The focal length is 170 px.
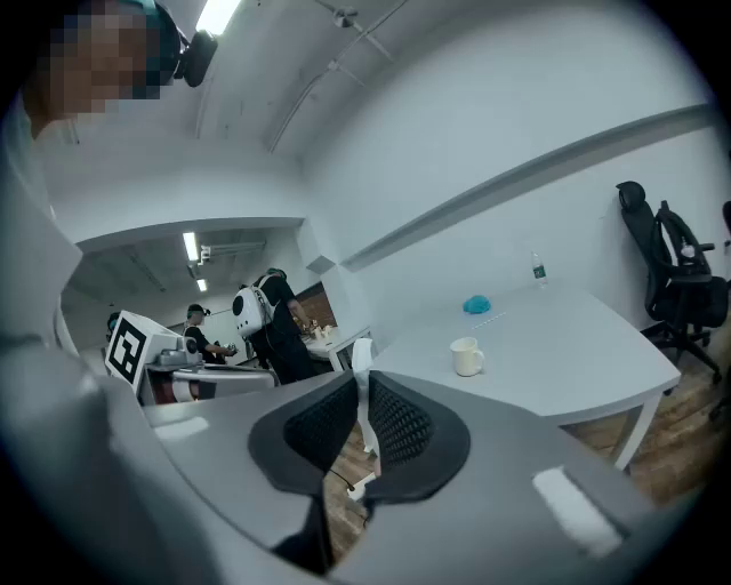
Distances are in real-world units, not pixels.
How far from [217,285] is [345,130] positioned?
247.79 inches

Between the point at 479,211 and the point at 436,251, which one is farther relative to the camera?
the point at 436,251

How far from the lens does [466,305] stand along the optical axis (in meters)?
0.963

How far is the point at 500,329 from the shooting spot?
59.3 cm

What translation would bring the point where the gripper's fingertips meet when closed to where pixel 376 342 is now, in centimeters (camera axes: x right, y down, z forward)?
(13.5, 60.4, 197.9)

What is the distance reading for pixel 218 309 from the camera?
15.963 feet

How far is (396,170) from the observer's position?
4.183 feet

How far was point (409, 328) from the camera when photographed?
1131 millimetres

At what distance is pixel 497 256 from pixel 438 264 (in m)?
0.472

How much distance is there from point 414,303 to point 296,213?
167.4cm

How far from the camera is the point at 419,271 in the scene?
1.514 m

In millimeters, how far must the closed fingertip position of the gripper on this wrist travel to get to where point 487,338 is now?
692

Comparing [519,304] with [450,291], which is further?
[450,291]

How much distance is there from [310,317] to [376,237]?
2.154 m

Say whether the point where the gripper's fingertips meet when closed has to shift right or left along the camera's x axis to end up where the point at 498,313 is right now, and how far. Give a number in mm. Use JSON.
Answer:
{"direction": "right", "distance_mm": 674}

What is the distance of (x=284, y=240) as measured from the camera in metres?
2.932

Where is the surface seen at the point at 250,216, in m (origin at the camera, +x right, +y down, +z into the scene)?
(-1.159, -0.732, 1.479)

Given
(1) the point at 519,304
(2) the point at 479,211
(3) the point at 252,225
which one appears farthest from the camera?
(3) the point at 252,225

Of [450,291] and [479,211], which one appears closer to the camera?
[479,211]

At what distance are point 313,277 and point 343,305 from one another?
2.778ft

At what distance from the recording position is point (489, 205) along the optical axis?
1.023 m

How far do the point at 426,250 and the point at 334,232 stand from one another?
107.0 centimetres

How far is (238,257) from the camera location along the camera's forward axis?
4.347 meters

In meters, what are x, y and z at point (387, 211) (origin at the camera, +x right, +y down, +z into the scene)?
(0.190, -0.674, 1.428)

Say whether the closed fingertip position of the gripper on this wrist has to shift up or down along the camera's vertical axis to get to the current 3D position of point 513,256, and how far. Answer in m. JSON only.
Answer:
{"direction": "up", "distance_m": 0.285}

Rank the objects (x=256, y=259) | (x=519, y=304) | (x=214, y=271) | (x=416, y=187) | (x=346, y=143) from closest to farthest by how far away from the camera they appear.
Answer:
1. (x=519, y=304)
2. (x=416, y=187)
3. (x=346, y=143)
4. (x=256, y=259)
5. (x=214, y=271)

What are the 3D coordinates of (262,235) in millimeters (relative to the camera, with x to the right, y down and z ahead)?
(-2404, -1234, 3567)
